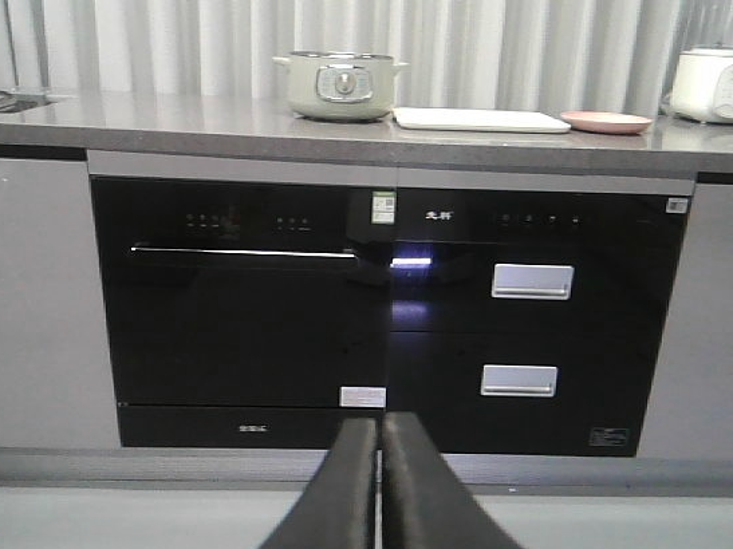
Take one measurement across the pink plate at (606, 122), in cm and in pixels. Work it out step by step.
Physical size ≈ 17.8 cm
Edges: (561, 119), (647, 126)
Apparent size = √((647 − 561)² + (126 − 119)²) = 86 px
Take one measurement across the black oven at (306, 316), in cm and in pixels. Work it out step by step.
Physical size ≈ 114.6 cm
Edges: (107, 310), (661, 327)
Apparent size = √((661 − 107)² + (327 − 310)²) = 554 px
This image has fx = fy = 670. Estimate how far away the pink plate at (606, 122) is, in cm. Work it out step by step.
Distance = focal length × physical size ÷ apparent size = 670 × 17.8 ÷ 86 = 138.7 cm
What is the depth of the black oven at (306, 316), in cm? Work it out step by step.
Distance = focal length × physical size ÷ apparent size = 670 × 114.6 ÷ 554 = 138.6 cm
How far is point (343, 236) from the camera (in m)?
1.30
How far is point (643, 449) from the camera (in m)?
1.54
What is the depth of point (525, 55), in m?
1.83
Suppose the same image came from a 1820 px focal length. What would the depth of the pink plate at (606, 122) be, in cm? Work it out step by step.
Distance = focal length × physical size ÷ apparent size = 1820 × 17.8 ÷ 86 = 376.7 cm
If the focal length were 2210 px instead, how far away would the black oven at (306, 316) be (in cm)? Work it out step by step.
Distance = focal length × physical size ÷ apparent size = 2210 × 114.6 ÷ 554 = 457.2 cm
